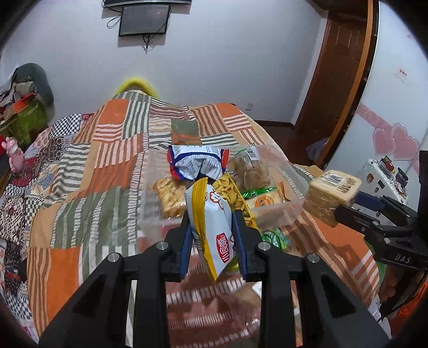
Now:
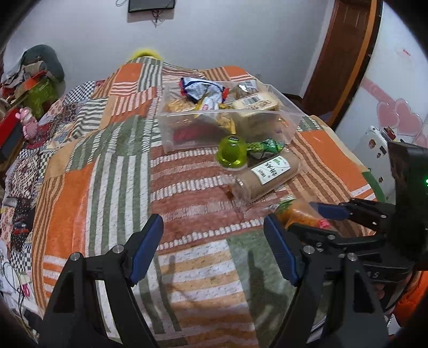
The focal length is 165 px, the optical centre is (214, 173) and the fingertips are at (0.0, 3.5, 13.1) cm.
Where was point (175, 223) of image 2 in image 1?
[176, 334]
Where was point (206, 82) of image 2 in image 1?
[200, 154]
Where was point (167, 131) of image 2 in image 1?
[155, 227]
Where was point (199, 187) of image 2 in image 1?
[196, 299]
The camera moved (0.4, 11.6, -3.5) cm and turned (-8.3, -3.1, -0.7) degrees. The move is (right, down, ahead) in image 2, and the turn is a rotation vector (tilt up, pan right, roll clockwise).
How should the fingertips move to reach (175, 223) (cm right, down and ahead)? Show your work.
Match in image 1: (176, 334)
Lens distortion: too large to triangulate
Depth: about 19.2 cm
Right of the camera: about -4.7 cm
Down from the camera: about 6.2 cm
Offset = (right, down, depth) - fingertips = (-4.7, 6.2, 19.2) - (0.0, 3.5, 13.1) = (-4.7, 2.7, 6.1) cm
Would the fingertips close on that exact spot? no
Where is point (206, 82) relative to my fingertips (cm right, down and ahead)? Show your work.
Match in image 1: (200, 154)
Lens distortion: too large to triangulate
Depth: about 29.3 cm
Right of the camera: about -1.6 cm
Down from the camera: about -18.0 cm
Offset = (right, down, depth) - fingertips = (-1.6, -18.0, 29.3) - (0.0, 3.5, 13.1) = (-1.6, -21.5, 16.2) cm
Would the fingertips close on that exact spot? no
